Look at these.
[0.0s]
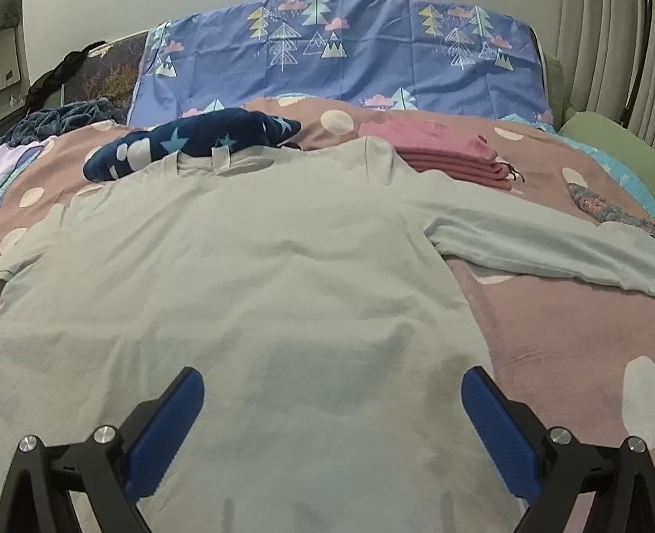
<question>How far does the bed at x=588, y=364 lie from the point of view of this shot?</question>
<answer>0.152 metres</answer>
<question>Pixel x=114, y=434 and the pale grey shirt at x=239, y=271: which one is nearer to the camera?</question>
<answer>Pixel x=114, y=434</answer>
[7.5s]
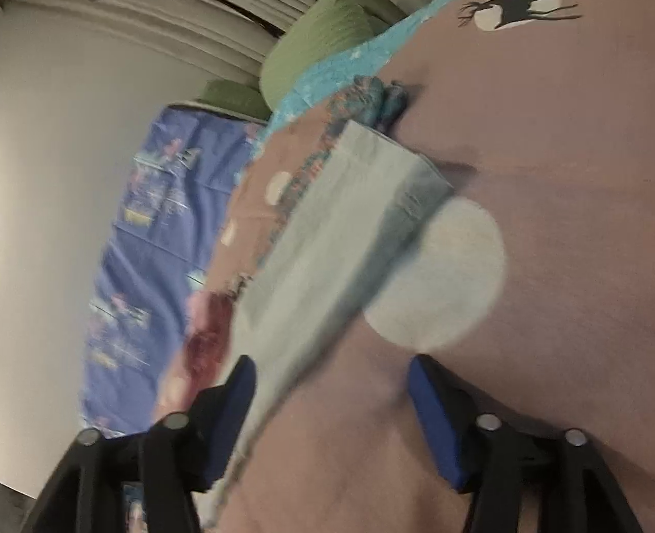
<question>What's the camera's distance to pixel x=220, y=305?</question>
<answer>0.551 metres</answer>
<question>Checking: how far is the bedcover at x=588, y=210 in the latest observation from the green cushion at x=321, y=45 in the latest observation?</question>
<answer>0.708 metres</answer>
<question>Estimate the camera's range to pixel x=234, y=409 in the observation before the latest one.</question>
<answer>0.155 metres</answer>
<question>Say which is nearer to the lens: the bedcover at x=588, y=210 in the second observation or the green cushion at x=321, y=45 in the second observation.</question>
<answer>The bedcover</answer>
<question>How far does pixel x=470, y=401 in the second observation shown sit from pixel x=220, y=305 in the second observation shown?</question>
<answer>0.531 metres</answer>
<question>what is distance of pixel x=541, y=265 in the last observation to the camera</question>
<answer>0.077 metres</answer>
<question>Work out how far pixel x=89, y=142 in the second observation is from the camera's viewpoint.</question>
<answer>1.005 metres</answer>
